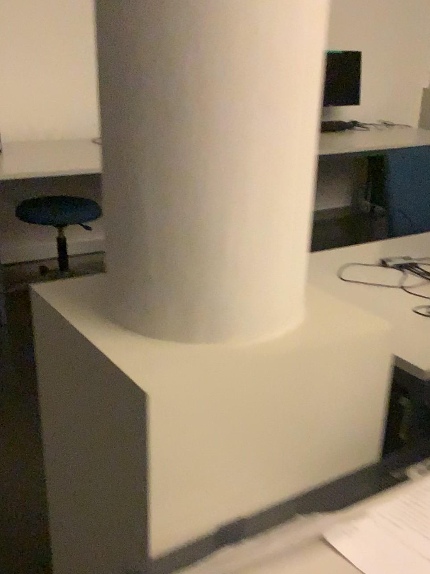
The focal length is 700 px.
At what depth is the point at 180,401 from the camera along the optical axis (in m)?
0.98

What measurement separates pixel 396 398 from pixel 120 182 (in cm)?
93

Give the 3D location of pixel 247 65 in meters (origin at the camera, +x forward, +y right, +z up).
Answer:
(0.94, 0.04, 0.29)

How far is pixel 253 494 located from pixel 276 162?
517mm

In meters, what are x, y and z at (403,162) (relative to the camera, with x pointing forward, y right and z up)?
(2.64, 0.71, 0.47)

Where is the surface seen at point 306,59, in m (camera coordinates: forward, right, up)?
(0.97, 0.13, 0.31)

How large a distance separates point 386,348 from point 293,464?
0.37 metres

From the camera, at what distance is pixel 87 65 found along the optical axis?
4.20 metres

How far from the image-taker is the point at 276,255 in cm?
107

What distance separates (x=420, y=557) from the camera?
97 cm

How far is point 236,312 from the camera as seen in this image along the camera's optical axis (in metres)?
1.07

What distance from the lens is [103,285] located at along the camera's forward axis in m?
1.20

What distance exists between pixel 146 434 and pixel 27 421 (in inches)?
73.2

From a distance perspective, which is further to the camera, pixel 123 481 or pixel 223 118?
pixel 123 481

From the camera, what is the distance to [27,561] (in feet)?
6.45

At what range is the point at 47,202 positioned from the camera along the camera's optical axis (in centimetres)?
355

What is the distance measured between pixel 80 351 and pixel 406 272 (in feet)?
4.35

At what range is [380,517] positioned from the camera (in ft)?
3.44

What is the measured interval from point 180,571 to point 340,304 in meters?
0.52
